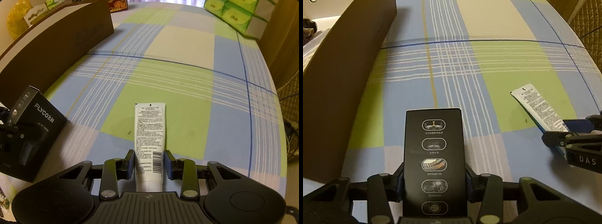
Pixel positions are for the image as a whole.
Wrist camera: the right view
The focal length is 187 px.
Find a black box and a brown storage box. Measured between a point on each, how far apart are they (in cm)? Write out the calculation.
Black box: at (435, 159), depth ≈ 12.5 cm
Brown storage box: at (342, 81), depth ≈ 18.1 cm
Offset across the image ≈ 12.2 cm
Depth offset = 18.1 - 12.5 = 5.6 cm
Straight-line distance = √(offset across the image² + depth offset²) = √(12.2² + 5.6²) = 13.4 cm
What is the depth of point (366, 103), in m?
0.243
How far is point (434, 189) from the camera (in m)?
0.119
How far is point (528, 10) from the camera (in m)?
0.360
